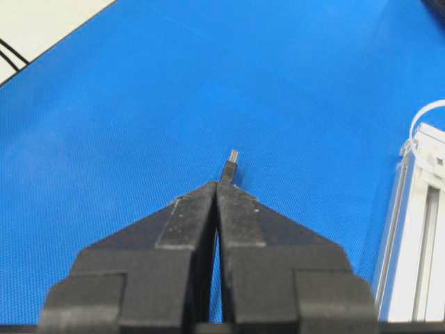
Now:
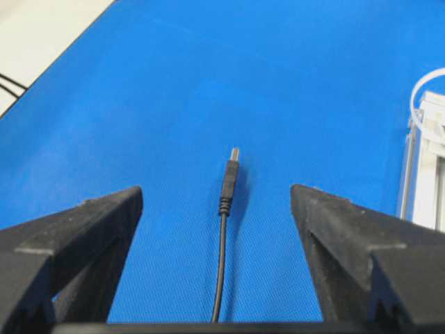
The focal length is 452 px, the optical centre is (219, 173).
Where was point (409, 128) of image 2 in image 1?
[401, 156]
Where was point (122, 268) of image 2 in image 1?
on the gripper
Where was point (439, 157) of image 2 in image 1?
[429, 186]
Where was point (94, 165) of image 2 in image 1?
[89, 147]
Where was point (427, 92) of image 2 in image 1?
[422, 124]
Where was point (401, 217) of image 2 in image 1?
[388, 239]
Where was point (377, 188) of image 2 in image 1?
[367, 208]
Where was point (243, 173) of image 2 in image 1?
[239, 175]
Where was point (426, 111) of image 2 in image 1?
[420, 142]
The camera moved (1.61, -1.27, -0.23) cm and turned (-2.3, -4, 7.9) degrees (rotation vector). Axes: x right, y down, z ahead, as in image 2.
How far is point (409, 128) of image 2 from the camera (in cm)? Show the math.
In image 1: (401, 156)
Lens distortion: small
With the camera's turn undone = (401, 156) rotated by (2.3, 4, -7.9) degrees = (434, 109)
Parallax in x = 434 - 409 = 25 px
Pixels from centre = 434 - 219 = 215 px
Depth = (focal length * move right - pixels from centre * move ahead) / parallax = (452 * 1.61 - 215 * (-0.23)) / 25 = (727.72 - (-49.45)) / 25 = 777.17 / 25 = 31.1 cm
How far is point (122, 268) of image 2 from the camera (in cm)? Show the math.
In image 1: it moves with the camera, so can't triangulate
Estimated depth: about 13.8 cm
